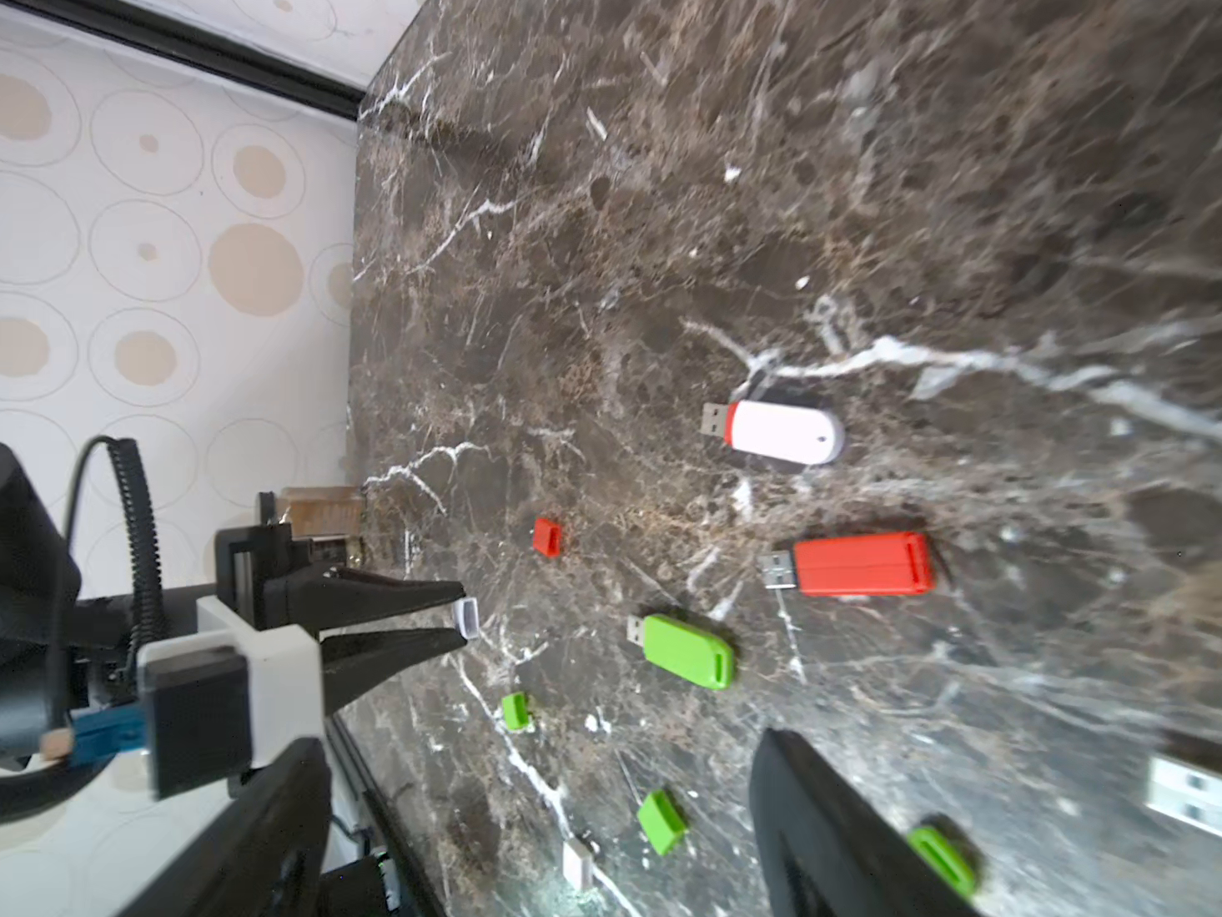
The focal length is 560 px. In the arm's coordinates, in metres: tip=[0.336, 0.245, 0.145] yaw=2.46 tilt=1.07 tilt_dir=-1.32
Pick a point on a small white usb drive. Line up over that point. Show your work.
Small white usb drive: at (799, 435)
Where the gripper would land: (913, 650)
Error right in the picture ≈ -0.028 m
Error up in the picture ≈ 0.063 m
Picture right, in the arm's axes = (cos(yaw), sin(yaw)) = (cos(2.46), sin(2.46)) = (-0.777, 0.630)
Picture up, in the arm's axes = (-sin(yaw), cos(yaw)) = (-0.630, -0.777)
Move = error right * picture right + error up * picture up = -0.028 * (-0.777, 0.630) + 0.063 * (-0.630, -0.777) = (-0.018, -0.067) m
Goal = tip + move = (0.336, 0.245) + (-0.018, -0.067) = (0.318, 0.178) m
Distance to move = sqrt((-0.018)^2 + (-0.067)^2) = 0.069 m
Lined up to begin with (within 0.02 m)? 0.069 >= 0.02, so no
